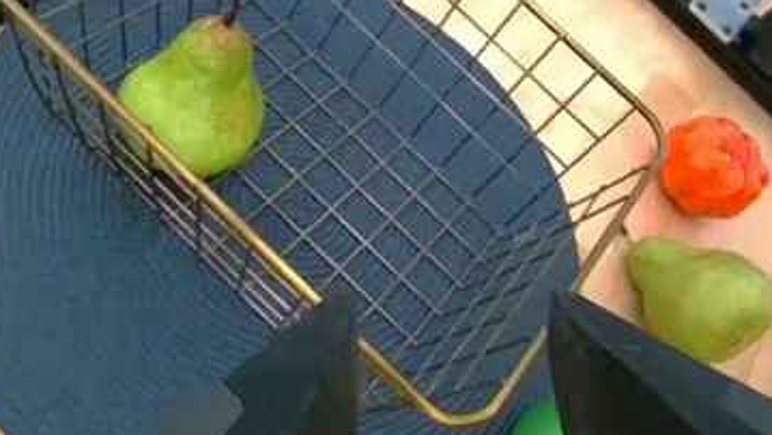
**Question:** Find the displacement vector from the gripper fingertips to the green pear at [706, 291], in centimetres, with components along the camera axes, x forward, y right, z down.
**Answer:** (31.4, 18.4, 3.5)

